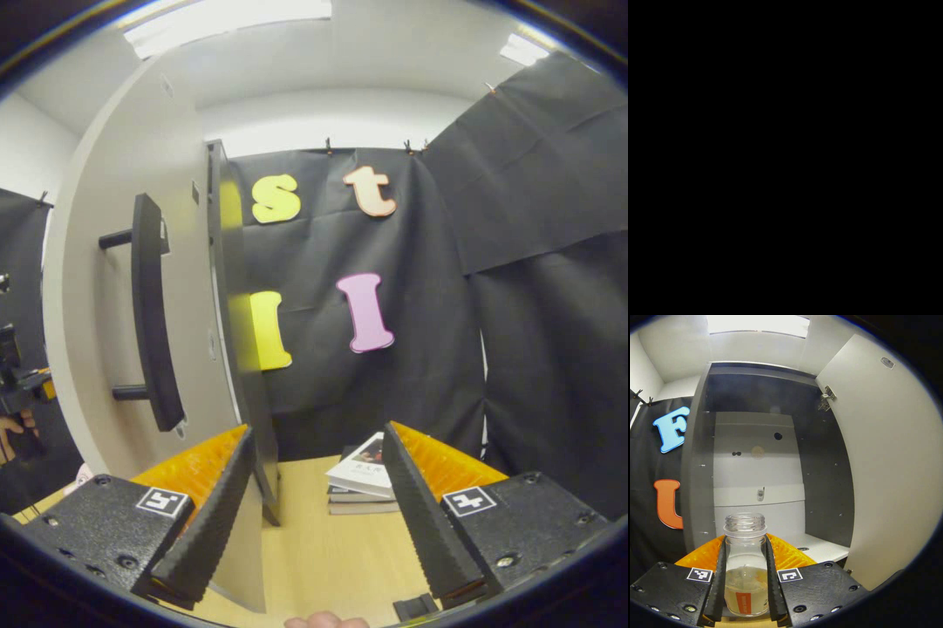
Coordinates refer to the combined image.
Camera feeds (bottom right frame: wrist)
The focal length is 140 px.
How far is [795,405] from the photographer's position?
52.1cm

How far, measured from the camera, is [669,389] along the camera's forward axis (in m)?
1.066

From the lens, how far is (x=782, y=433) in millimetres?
584

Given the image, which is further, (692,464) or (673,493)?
(673,493)

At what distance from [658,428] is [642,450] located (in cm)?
19.6

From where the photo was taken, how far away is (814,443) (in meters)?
0.477

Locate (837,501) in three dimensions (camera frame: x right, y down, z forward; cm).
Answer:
(14.9, 9.4, 37.0)

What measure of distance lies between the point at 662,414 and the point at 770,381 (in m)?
0.807

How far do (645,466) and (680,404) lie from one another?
21.98 inches

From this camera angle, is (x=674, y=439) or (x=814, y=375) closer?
(x=814, y=375)

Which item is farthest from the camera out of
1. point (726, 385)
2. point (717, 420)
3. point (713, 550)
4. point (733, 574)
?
point (717, 420)

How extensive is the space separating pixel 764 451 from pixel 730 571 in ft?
1.604

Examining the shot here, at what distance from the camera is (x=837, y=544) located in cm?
34.5

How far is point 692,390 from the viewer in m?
1.182

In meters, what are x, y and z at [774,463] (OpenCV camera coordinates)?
(-0.045, -0.035, 0.528)

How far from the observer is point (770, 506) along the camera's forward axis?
1.574ft

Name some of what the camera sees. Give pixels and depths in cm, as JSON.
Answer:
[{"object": "open cabinet", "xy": [757, 458], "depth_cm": 50.5}, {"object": "bottle", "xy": [745, 571], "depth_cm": 6.9}]

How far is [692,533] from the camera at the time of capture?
0.147 meters
